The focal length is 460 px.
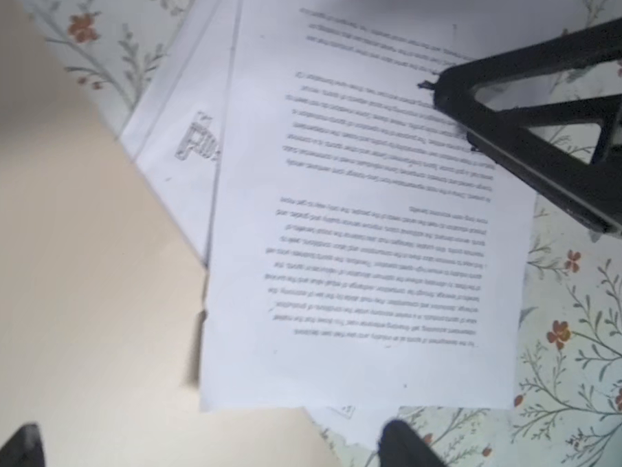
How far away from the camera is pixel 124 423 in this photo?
0.215 meters

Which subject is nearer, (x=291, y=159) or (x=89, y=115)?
(x=89, y=115)

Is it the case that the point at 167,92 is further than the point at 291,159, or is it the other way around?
the point at 291,159

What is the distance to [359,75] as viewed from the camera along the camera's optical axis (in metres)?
0.264

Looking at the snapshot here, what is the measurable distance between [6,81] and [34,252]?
0.072 metres

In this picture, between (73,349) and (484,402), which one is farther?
(484,402)

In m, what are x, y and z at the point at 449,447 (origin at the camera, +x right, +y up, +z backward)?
(0.077, -0.118, -0.318)

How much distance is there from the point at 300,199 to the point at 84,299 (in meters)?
0.120

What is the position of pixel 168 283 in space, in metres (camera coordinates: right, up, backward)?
(-0.070, -0.022, -0.220)

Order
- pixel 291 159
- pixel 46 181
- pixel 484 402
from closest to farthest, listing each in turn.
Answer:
pixel 46 181 → pixel 291 159 → pixel 484 402

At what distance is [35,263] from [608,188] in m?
0.216

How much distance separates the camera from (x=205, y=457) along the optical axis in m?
0.238

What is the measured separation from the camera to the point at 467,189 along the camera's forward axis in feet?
1.012

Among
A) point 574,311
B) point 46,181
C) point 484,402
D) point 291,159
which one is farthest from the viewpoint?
point 574,311

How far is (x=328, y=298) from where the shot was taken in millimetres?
266

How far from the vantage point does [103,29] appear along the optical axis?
0.636 ft

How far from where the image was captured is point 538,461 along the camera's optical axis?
0.356m

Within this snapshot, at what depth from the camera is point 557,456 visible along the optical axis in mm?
365

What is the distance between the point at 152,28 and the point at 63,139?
66 millimetres

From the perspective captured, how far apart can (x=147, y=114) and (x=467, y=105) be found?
13.8 cm

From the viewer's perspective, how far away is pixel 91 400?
0.206m

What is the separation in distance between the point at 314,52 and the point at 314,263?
0.107 m

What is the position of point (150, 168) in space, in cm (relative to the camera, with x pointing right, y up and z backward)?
(-7.8, 2.9, -21.1)
